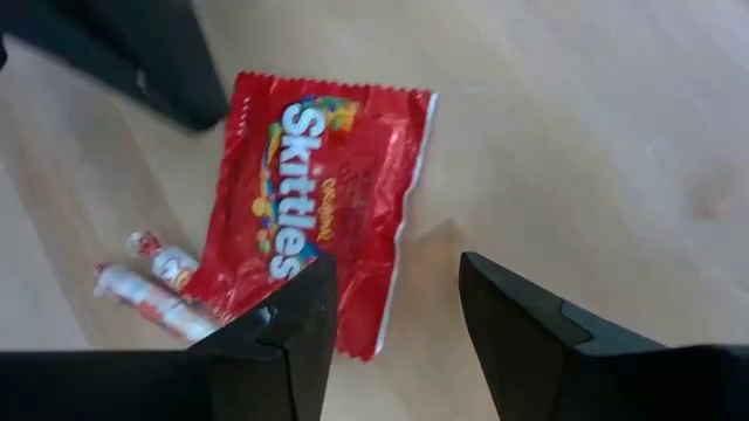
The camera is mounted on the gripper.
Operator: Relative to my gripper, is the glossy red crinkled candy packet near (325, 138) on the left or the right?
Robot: left
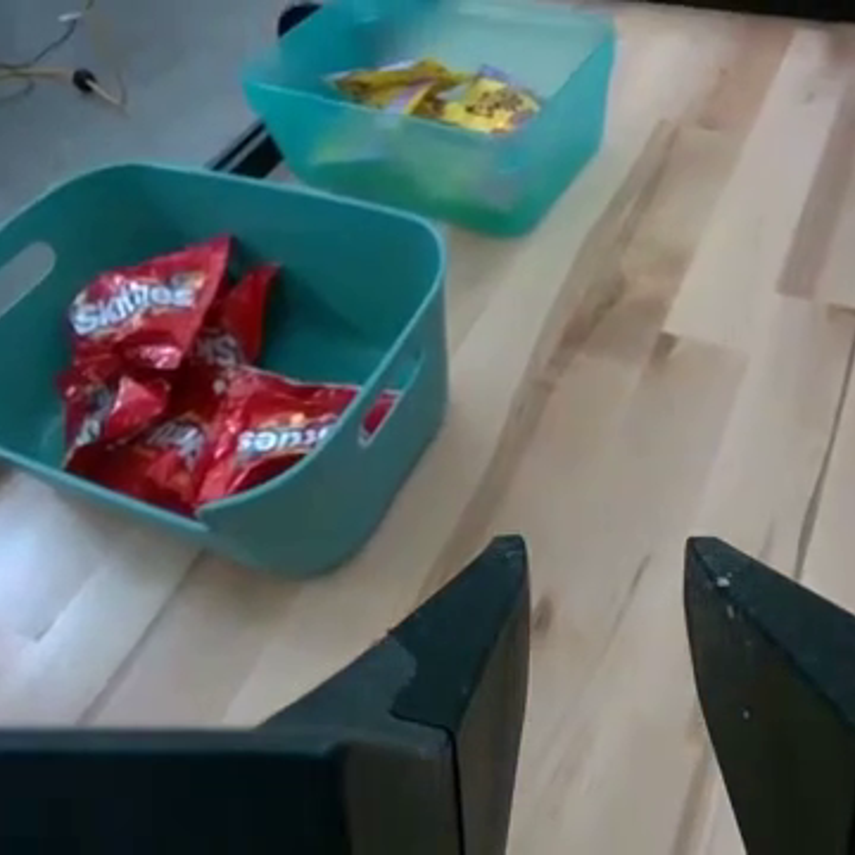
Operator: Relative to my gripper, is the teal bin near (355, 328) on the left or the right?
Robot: left
